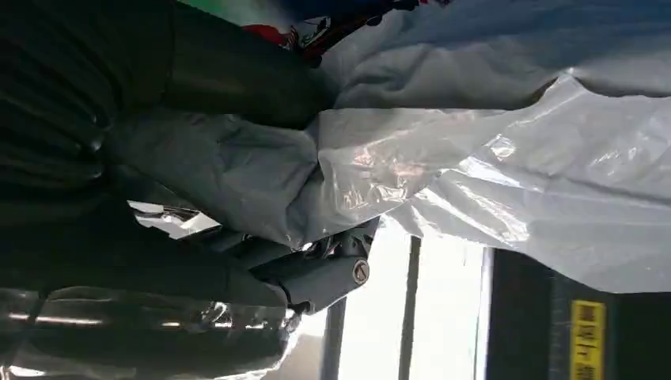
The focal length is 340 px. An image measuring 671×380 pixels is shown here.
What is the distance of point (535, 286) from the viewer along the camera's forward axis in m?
0.26

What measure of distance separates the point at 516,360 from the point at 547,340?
0.089ft

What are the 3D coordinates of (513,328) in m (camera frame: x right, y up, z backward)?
(0.136, -0.104, -0.260)

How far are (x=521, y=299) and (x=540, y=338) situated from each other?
0.03m

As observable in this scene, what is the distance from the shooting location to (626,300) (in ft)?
0.79

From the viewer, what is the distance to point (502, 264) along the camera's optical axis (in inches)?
10.52

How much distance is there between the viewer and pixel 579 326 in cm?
24.7

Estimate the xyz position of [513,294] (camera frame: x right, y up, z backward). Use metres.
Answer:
(0.137, -0.078, -0.262)

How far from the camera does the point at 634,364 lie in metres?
0.23

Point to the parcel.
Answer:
(491,159)

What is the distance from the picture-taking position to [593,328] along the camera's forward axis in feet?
0.80

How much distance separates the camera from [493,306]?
267 millimetres

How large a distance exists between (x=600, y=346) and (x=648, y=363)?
0.087 feet

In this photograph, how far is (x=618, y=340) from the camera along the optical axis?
0.24 metres
